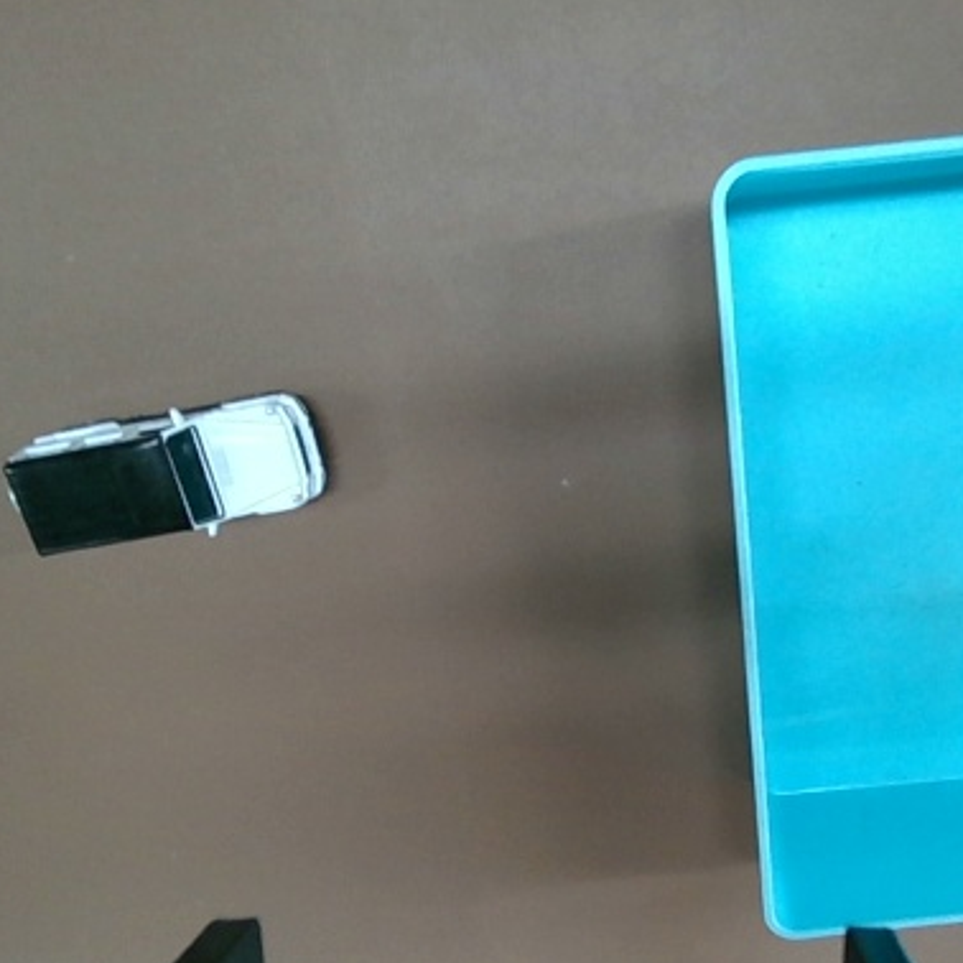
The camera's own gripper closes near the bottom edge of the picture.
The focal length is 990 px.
**Give the two-axis move, ignoring depth, that centers the gripper on the jeep near [171, 475]. I need it in cm.**
left: 17.9 cm, then up: 8.0 cm

**I need the approach-axis distance from the fingertips to the jeep near [171, 475]. I need it in cm.**
approximately 26.3 cm

